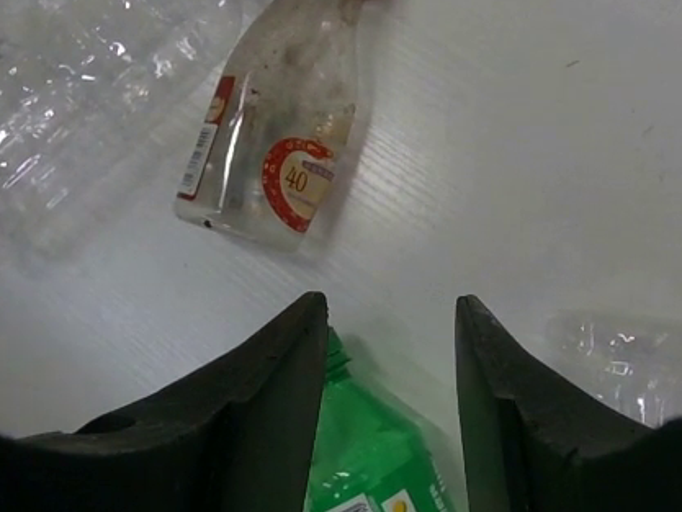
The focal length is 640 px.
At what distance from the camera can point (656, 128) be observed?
0.900 feet

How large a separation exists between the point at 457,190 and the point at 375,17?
0.311 feet

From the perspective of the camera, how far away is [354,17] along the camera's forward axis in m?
0.290

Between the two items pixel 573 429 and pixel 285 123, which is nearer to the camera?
pixel 573 429

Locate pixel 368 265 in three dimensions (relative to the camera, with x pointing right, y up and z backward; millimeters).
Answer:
(14, -4, -306)

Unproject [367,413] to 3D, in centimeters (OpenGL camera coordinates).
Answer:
(1.1, -6.5, -26.8)

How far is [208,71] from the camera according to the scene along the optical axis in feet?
1.075

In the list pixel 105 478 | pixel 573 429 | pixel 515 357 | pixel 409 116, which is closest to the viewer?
pixel 105 478

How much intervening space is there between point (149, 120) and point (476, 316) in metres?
0.257

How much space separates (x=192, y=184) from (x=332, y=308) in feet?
0.287

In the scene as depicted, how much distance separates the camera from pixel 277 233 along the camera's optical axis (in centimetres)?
27.5

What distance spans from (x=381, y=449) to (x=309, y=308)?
14.2cm

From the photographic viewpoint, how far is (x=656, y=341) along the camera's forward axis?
272 mm

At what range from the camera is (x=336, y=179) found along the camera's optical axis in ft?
1.019

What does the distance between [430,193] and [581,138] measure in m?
0.074

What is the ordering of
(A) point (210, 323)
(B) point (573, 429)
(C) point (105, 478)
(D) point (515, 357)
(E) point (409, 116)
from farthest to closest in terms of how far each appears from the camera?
(A) point (210, 323) → (E) point (409, 116) → (D) point (515, 357) → (B) point (573, 429) → (C) point (105, 478)

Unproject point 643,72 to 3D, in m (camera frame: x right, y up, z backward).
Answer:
(0.138, 0.084, -0.276)

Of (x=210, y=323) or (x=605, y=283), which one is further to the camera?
(x=210, y=323)

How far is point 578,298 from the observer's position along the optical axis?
0.281 meters

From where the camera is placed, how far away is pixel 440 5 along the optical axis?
301mm

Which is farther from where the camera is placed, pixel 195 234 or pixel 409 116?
pixel 195 234

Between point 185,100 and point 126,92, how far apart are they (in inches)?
1.29

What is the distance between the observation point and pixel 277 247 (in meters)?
0.286
